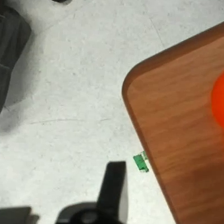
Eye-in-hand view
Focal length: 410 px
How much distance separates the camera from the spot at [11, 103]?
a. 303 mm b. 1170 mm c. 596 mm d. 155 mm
b. 1170 mm
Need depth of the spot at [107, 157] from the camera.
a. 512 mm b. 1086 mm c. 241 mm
b. 1086 mm
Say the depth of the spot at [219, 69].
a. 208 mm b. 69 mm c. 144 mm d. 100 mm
a. 208 mm
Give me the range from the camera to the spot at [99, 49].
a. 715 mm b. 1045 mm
b. 1045 mm
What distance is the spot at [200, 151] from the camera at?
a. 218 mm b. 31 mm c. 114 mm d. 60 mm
a. 218 mm
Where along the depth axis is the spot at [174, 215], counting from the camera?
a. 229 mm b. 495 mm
a. 229 mm
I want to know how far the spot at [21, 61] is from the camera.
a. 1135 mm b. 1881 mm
a. 1135 mm
